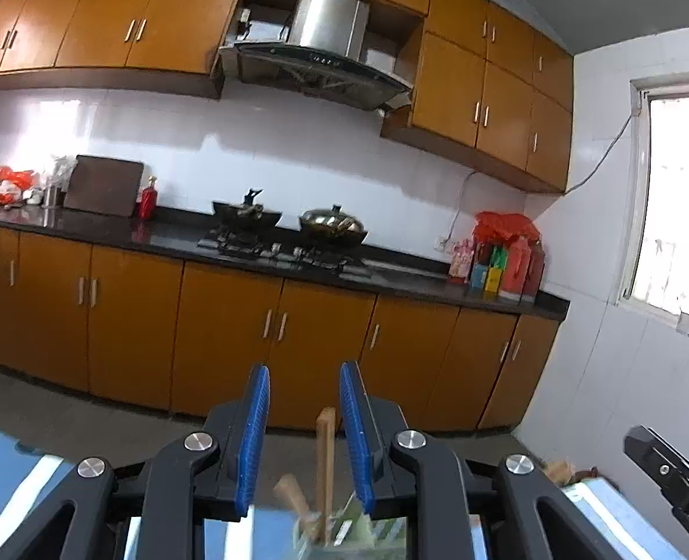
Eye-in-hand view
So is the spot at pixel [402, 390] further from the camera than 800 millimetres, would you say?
yep
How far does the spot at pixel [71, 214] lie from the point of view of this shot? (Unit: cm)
134.5 centimetres
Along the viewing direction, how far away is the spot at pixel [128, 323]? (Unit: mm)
1219 millimetres
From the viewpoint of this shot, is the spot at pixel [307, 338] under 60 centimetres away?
nope
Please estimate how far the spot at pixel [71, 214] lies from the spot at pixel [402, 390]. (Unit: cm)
180.9 centimetres
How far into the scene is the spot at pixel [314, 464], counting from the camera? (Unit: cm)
136.8 centimetres
